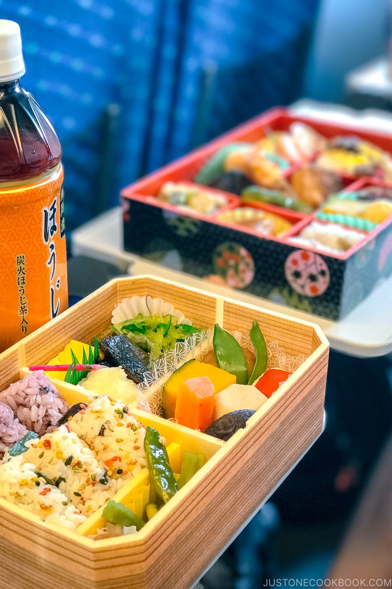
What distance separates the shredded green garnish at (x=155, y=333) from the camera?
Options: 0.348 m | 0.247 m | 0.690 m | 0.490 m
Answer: 0.490 m
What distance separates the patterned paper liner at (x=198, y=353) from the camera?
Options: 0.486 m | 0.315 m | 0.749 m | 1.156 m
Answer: 0.486 m
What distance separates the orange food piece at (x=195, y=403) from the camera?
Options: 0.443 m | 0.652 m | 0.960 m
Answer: 0.443 m
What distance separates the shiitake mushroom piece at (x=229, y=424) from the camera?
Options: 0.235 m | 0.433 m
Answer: 0.433 m
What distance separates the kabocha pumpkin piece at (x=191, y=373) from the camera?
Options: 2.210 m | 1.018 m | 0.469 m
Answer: 0.469 m
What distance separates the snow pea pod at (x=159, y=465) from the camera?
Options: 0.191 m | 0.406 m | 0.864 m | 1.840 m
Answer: 0.406 m
